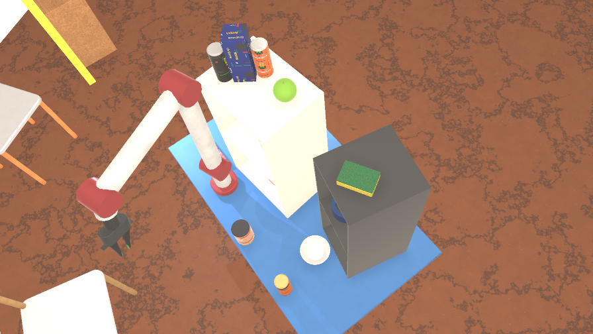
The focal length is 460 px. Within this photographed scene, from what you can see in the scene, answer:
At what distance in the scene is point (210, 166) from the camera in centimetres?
179.3

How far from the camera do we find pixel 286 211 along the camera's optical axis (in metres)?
1.853

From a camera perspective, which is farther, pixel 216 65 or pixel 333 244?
pixel 333 244

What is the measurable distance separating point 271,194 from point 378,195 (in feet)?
2.482

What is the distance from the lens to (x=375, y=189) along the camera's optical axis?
4.203ft

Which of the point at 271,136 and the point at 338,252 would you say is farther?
the point at 338,252

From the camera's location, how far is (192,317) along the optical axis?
2.607 m

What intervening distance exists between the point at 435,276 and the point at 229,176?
1355 millimetres

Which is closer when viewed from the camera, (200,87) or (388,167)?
(388,167)

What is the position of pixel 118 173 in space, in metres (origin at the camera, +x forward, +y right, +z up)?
(1.370, -0.529, -0.019)

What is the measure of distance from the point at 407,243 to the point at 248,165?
758mm

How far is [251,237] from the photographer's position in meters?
1.841

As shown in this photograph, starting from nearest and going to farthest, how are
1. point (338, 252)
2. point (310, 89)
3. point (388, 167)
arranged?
1. point (388, 167)
2. point (310, 89)
3. point (338, 252)

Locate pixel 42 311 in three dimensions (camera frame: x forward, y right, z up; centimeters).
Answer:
(223.5, -123.6, -69.9)

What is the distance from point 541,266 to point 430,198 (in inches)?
27.27

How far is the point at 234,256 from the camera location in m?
2.745

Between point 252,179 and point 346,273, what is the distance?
56.6cm

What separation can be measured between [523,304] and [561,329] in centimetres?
20.7

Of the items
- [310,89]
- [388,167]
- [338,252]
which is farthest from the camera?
[338,252]

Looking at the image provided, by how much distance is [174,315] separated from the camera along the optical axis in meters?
2.622

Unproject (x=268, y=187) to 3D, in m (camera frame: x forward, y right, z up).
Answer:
(1.966, -0.120, -0.089)

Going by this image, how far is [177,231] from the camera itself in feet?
9.357

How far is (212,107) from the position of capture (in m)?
1.612
